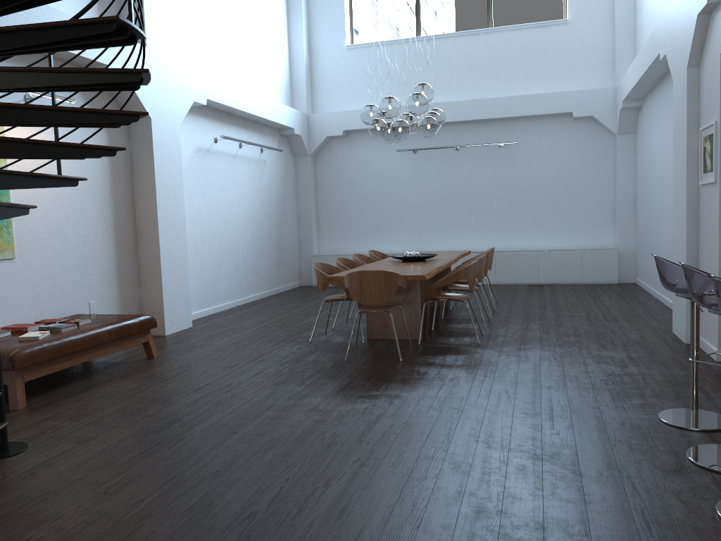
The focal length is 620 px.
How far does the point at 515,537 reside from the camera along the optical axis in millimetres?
2510

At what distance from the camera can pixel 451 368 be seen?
5.32 meters

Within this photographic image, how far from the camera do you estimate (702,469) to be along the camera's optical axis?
3082 mm

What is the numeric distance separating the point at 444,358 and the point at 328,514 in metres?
3.08

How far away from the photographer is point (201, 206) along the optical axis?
29.0ft

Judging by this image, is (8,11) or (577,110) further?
(577,110)

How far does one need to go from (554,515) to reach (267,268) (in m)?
8.73

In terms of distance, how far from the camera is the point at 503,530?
2.56 meters

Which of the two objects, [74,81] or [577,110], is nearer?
[74,81]

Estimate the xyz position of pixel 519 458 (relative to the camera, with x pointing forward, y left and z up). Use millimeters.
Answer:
(3302, -843, -996)

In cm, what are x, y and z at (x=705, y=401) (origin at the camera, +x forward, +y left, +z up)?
(414, -228, -87)

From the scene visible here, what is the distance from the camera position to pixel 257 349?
6.43 meters

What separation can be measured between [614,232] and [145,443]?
9.51m

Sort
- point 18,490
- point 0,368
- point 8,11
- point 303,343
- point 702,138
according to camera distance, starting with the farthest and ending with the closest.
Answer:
point 303,343 → point 702,138 → point 0,368 → point 8,11 → point 18,490

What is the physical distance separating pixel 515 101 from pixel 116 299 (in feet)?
24.8

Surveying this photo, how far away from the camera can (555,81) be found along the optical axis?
11.1 meters

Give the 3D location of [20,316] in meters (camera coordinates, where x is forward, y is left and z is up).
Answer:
(5.73, 3.12, -0.42)

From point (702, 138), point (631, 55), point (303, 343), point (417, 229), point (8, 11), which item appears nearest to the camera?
point (8, 11)

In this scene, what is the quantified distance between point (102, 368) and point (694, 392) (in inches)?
193

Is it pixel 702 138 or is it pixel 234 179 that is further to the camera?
pixel 234 179

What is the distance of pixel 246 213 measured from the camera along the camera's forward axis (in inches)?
401

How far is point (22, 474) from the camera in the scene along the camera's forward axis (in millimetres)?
3359

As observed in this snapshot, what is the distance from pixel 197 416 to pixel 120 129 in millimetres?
4221
